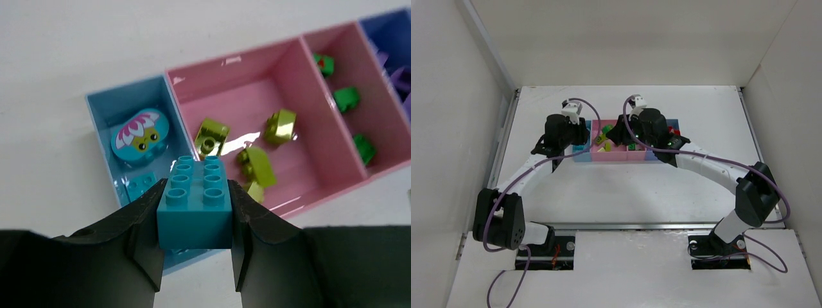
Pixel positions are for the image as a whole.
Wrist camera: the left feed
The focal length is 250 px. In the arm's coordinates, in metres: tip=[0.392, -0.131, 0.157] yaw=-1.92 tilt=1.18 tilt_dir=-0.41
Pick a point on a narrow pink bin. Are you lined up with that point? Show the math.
Narrow pink bin: pixel (378, 128)
Where the gripper would land, going straight down: (197, 184)
Gap right in the picture ≈ 0.221 m
Gap up in the picture ≈ 0.086 m
Picture right, in the arm's axes = (cos(yaw), sin(yaw)) = (cos(-1.92), sin(-1.92)) = (-0.342, -0.940)
Picture up, in the arm's axes = (-sin(yaw), cos(yaw)) = (0.940, -0.342)
Move = gap right · picture right + gap up · picture up = 0.221 · (-0.342, -0.940) + 0.086 · (0.940, -0.342) = (0.005, -0.237) m
New position = tip + move = (0.392, -0.131) + (0.005, -0.237) = (0.397, -0.368) m
Distance to move = √(0.005² + (-0.237)²) = 0.237 m
Lined up (within 0.02 m)? 0.237 ≥ 0.02, so no
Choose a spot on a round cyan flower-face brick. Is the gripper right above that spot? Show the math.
Round cyan flower-face brick: pixel (138, 134)
Where the gripper would land, going straight down: (197, 184)
Gap right in the picture ≈ -0.050 m
Gap up in the picture ≈ 0.068 m
Picture right, in the arm's axes = (cos(yaw), sin(yaw)) = (cos(-1.92), sin(-1.92)) = (-0.342, -0.940)
Picture up, in the arm's axes = (-sin(yaw), cos(yaw)) = (0.940, -0.342)
Move = gap right · picture right + gap up · picture up = -0.050 · (-0.342, -0.940) + 0.068 · (0.940, -0.342) = (0.081, 0.024) m
New position = tip + move = (0.392, -0.131) + (0.081, 0.024) = (0.473, -0.107) m
Distance to move = √(0.081² + 0.024²) = 0.084 m
Lined up (within 0.02 m)? 0.084 ≥ 0.02, so no
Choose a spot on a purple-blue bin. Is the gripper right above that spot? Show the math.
Purple-blue bin: pixel (391, 32)
Where the gripper would land, going straight down: (197, 184)
Gap right in the picture ≈ 0.251 m
Gap up in the picture ≈ 0.208 m
Picture right, in the arm's axes = (cos(yaw), sin(yaw)) = (cos(-1.92), sin(-1.92)) = (-0.342, -0.940)
Picture up, in the arm's axes = (-sin(yaw), cos(yaw)) = (0.940, -0.342)
Move = gap right · picture right + gap up · picture up = 0.251 · (-0.342, -0.940) + 0.208 · (0.940, -0.342) = (0.110, -0.307) m
New position = tip + move = (0.392, -0.131) + (0.110, -0.307) = (0.502, -0.438) m
Distance to move = √(0.110² + (-0.307)²) = 0.326 m
Lined up (within 0.02 m)? 0.326 ≥ 0.02, so no
